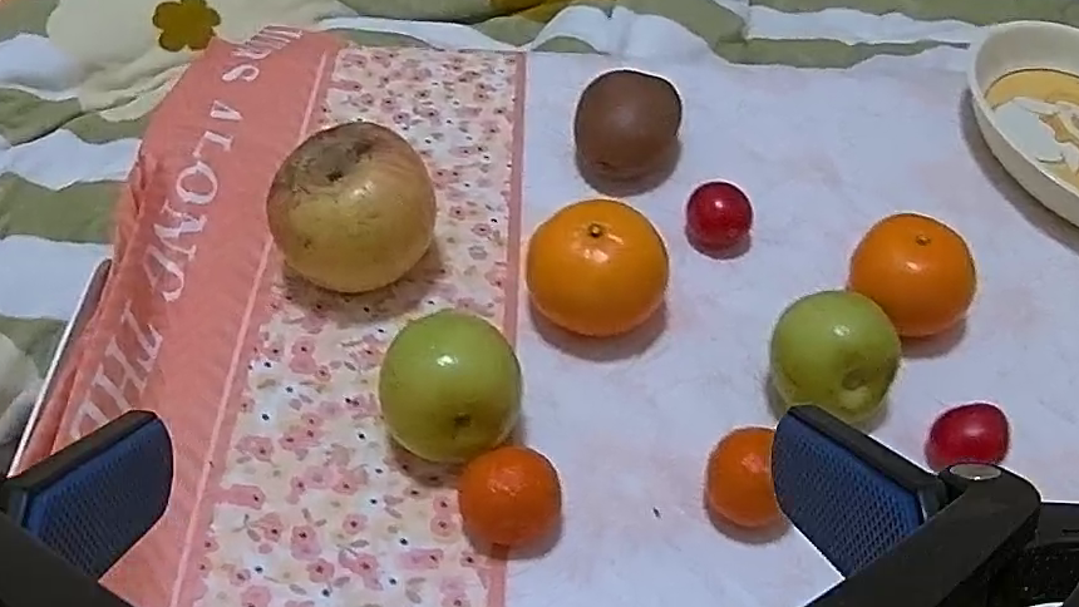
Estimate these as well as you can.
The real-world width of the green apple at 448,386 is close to 2.0 inches.
